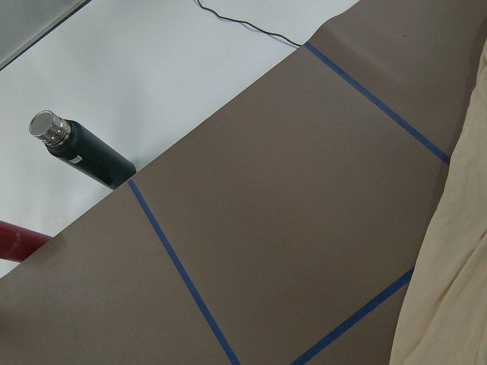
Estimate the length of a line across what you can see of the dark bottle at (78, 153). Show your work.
Actual size ≈ 6.6 cm
Edge pixels: (71, 165), (92, 133)
Apparent size = √((92 − 71)² + (165 − 133)²) = 38 px
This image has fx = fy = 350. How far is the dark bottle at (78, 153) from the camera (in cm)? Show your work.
Distance from the camera = focal length × actual size / apparent size = 350 × 6.6 / 38 = 60.8 cm
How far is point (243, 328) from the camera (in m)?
0.489
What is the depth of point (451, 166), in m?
0.487
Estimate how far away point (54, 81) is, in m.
0.952
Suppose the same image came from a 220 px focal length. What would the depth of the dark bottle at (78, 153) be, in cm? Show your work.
Distance from the camera = focal length × actual size / apparent size = 220 × 6.6 / 38 = 38.2 cm
